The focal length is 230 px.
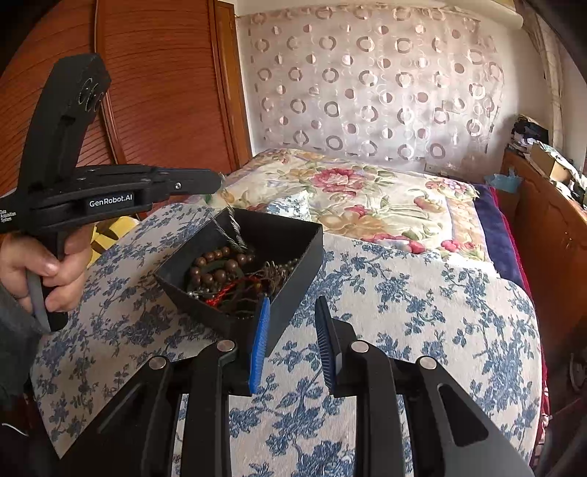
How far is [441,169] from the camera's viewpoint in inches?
61.94

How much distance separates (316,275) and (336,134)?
1.956m

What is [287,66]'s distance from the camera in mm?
1559

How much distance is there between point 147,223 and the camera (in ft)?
1.281

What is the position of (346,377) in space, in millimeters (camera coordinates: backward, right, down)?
(-70, 19, 46)

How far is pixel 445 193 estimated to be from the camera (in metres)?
0.934

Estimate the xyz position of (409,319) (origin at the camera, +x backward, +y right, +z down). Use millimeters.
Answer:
(-192, 114, 70)

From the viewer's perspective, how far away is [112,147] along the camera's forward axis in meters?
0.612

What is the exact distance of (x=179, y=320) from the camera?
0.216 m

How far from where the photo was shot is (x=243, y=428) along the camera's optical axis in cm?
13.2

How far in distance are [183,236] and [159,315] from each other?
6.03 inches

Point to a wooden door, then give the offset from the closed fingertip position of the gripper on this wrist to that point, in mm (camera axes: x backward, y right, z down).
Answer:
[147,92], offset (-522, -630, -710)

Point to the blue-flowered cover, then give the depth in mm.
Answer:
(404, 308), 202 mm

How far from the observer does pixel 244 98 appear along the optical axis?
190.0cm

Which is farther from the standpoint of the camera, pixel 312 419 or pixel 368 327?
pixel 368 327

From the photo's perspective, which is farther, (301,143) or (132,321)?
(301,143)

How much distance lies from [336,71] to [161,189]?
6.654 feet

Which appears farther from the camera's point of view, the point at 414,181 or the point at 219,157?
the point at 219,157

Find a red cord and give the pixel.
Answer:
(217, 297)

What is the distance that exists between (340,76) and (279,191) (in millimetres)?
1340
